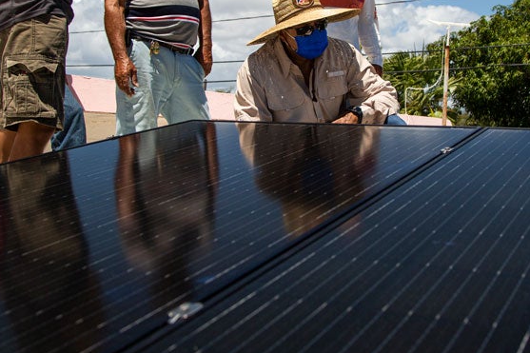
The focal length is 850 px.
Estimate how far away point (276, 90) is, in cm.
318.6
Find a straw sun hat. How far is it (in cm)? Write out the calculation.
Position in the image: (299, 9)
Endpoints: (247, 43), (357, 9)
Apparent size = sqrt((357 - 247)^2 + (43 - 9)^2) = 115 px
Physical size: about 42.5 cm
Depth = focal length * physical size / apparent size = 850 * 42.5 / 115 = 314.1 cm
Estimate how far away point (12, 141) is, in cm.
260.8
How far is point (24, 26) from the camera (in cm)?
264.1
